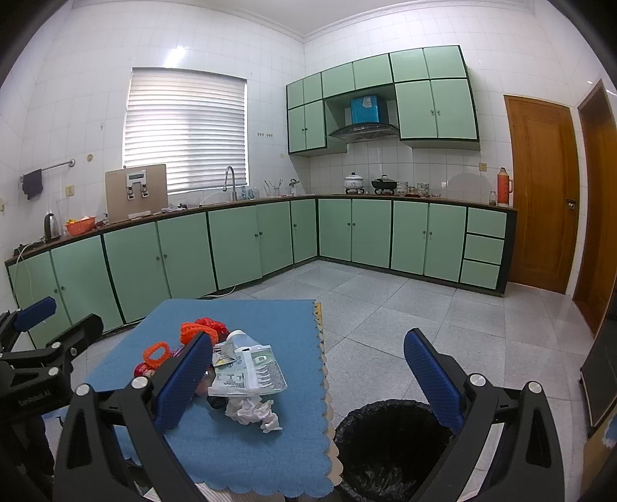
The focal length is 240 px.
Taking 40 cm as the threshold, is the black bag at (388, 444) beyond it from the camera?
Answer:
yes
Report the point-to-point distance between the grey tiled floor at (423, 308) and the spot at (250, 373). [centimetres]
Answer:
160.4 cm
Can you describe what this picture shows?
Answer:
A kitchen with green cabinets and white tiled walls, with robot arms in front of a blue-covered table holding a pile of mixed items, next to a black-lined bin.
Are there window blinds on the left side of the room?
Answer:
Yes, white ones.
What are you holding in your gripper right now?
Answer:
Nothing that can be seen.
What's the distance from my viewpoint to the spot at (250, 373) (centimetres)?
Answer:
36.9 cm
